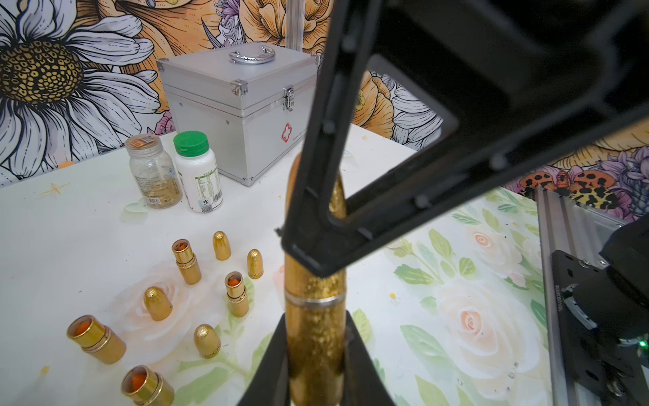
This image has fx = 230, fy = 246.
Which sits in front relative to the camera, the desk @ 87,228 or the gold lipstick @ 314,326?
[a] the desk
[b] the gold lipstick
[b]

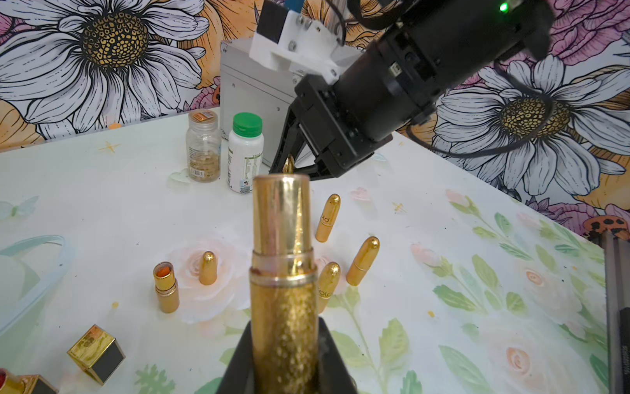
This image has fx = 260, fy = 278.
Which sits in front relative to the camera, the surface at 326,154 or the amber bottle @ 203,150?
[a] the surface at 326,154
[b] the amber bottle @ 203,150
[a]

